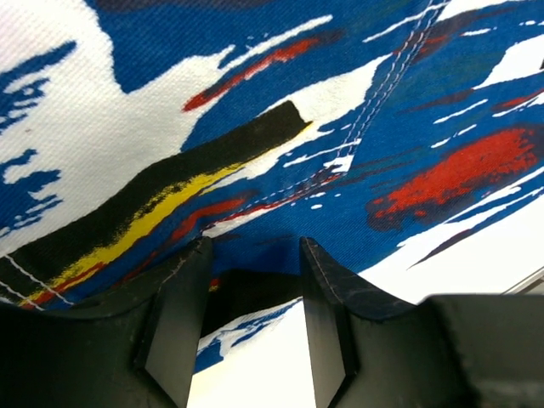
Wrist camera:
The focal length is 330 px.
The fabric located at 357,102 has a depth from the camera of 0.123 m.
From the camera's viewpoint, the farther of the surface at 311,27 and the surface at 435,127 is the surface at 435,127.
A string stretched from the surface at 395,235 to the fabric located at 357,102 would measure 0.086 m.
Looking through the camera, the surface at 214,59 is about 0.082 m away.
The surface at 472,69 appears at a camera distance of 0.143 m.
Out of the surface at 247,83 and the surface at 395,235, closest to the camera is the surface at 247,83.
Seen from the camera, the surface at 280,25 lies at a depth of 0.085 m.
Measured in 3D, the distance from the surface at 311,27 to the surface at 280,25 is 0.010 m.
